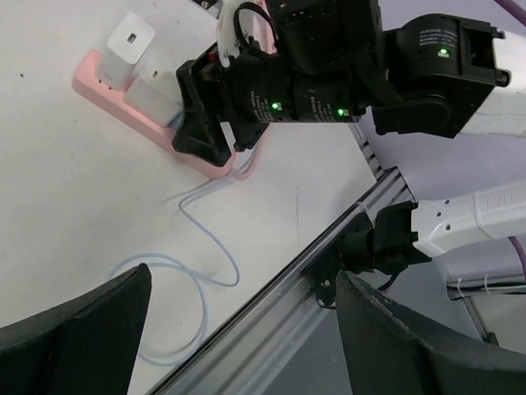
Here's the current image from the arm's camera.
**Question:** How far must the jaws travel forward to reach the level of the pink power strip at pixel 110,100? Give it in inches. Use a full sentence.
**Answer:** Depth-wise, along the approach, the pink power strip at pixel 110,100 lies in front of the fingers by 11.3 in.

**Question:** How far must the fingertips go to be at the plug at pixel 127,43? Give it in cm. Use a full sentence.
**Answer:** Right now, the plug at pixel 127,43 is 32.7 cm from the gripper tips.

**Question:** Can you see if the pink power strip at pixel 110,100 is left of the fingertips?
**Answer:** yep

